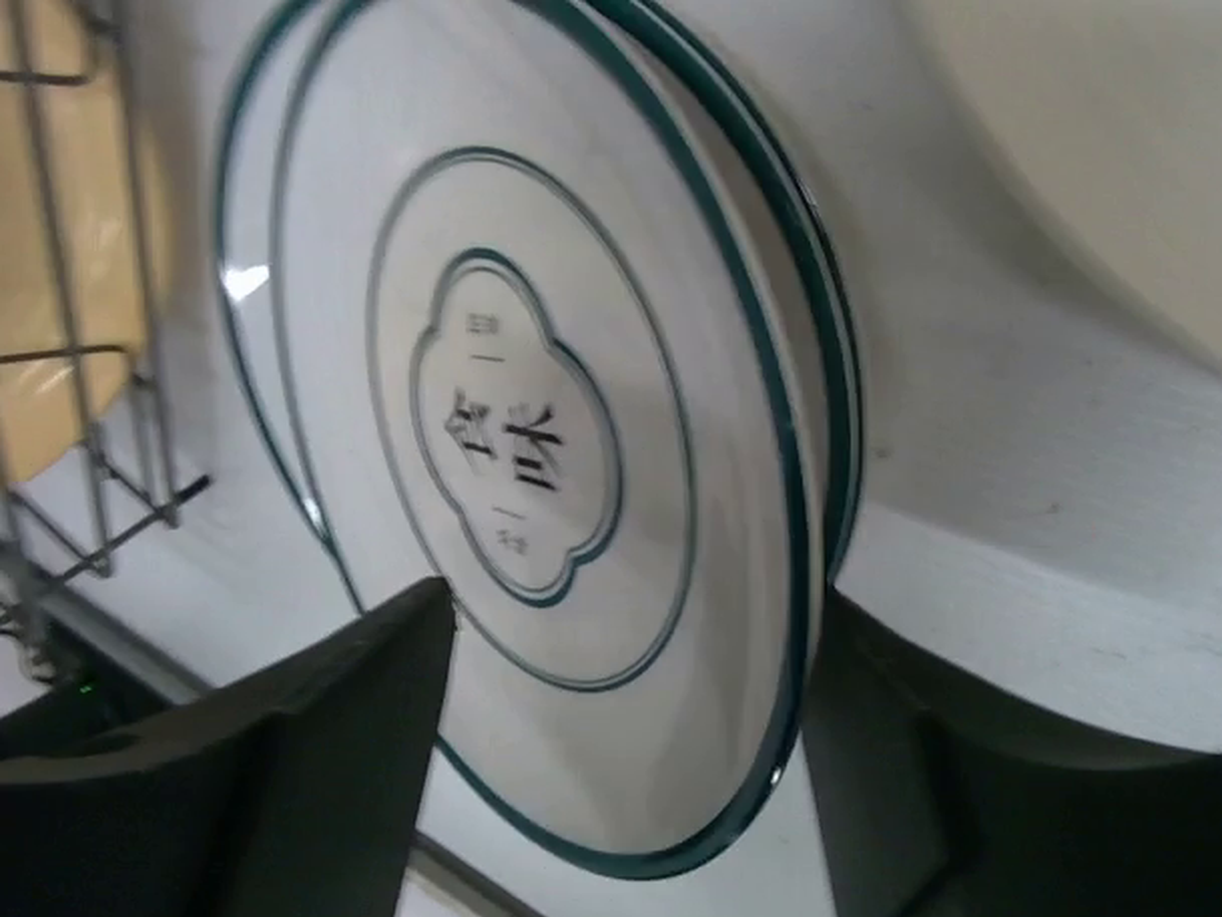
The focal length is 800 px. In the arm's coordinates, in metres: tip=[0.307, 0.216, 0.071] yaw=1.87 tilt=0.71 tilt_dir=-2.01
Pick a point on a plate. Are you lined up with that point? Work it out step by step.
Plate: at (1130, 115)
Where the gripper would land if it went straight down: (714, 513)
Gap right in the image ≈ 0.066 m
Gap up in the image ≈ 0.080 m
Image right, in the arm's axes = (cos(yaw), sin(yaw)) = (cos(1.87), sin(1.87)) = (-0.295, 0.956)
Image up, in the arm's axes = (-sin(yaw), cos(yaw)) = (-0.956, -0.295)
Move = gap right * image right + gap up * image up = 0.066 * (-0.295, 0.956) + 0.080 * (-0.956, -0.295) = (-0.096, 0.039) m
Target = tip + move = (0.307, 0.216) + (-0.096, 0.039) = (0.211, 0.255) m
Length of the move = sqrt((-0.096)^2 + 0.039^2) = 0.104 m
Lined up (within 0.02 m)? 0.104 >= 0.02, so no
